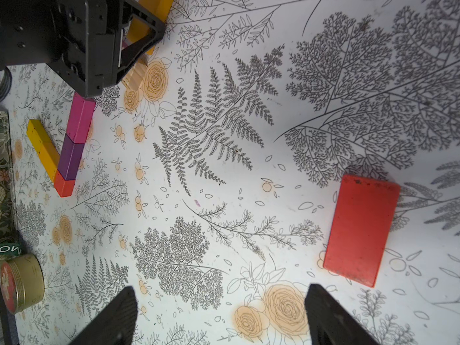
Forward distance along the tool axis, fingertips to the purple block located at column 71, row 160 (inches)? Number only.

8.9

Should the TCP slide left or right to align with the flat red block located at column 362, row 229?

right

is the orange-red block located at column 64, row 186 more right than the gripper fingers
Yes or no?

no

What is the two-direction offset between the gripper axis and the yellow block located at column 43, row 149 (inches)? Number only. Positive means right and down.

[-11.4, 1.6]

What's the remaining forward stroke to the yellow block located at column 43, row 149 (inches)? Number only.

10.7

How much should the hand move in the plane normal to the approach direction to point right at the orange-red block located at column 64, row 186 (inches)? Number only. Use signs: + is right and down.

[-9.3, 3.1]

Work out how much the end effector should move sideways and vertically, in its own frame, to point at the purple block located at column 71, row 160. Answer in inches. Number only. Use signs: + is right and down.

[-8.5, 1.5]

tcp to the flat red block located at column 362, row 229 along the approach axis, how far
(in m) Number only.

0.043

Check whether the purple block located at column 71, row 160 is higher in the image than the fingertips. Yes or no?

yes

